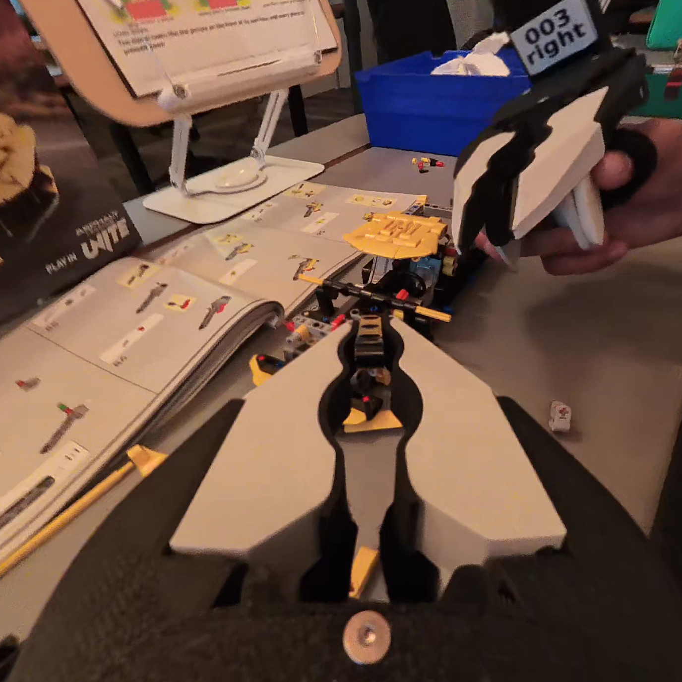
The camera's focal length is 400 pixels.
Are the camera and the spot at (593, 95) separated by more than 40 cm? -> No
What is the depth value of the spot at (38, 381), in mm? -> Approximately 307 mm.
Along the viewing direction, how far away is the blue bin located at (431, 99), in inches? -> I'd say 22.0 in.
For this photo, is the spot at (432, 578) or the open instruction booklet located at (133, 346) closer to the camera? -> the spot at (432, 578)
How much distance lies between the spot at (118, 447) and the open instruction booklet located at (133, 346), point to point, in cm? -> About 9.7 cm.
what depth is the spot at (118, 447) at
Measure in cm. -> Somewhere near 24.0 cm.
